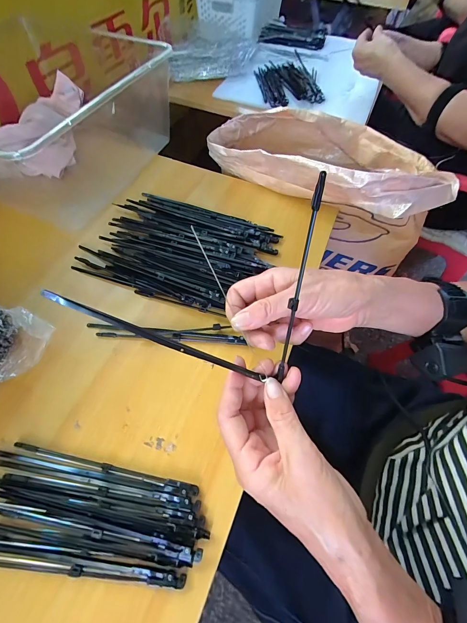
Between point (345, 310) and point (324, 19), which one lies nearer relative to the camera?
point (345, 310)

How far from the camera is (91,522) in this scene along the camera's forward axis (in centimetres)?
24.9

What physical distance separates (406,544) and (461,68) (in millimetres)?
679

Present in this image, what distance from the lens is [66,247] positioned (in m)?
0.383

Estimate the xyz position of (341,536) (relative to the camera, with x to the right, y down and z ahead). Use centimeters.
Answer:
(6.6, 13.7, 18.7)

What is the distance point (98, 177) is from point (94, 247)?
16.0 cm

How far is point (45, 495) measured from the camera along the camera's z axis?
259mm

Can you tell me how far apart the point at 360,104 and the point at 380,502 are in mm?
829

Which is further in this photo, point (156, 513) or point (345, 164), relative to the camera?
point (345, 164)

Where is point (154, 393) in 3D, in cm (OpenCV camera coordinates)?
(-8.1, 8.3, 30.3)

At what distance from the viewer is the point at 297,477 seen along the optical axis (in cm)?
19.6

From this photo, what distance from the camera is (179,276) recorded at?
1.141 feet

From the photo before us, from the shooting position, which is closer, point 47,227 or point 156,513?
point 156,513

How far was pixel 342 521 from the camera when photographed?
0.189 metres

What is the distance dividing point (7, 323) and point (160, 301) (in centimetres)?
15.2

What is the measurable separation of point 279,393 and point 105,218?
1.138 ft

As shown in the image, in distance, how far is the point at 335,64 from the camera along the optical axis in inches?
26.01

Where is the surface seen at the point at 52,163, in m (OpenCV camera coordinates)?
(-0.307, -0.253, 0.463)

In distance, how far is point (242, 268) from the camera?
1.163 ft

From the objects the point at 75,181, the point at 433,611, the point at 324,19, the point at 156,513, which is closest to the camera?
the point at 433,611

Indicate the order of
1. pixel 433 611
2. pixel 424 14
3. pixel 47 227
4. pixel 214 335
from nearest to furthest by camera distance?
pixel 433 611
pixel 214 335
pixel 47 227
pixel 424 14

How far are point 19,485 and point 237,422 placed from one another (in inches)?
8.15

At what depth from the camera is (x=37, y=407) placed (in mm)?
292
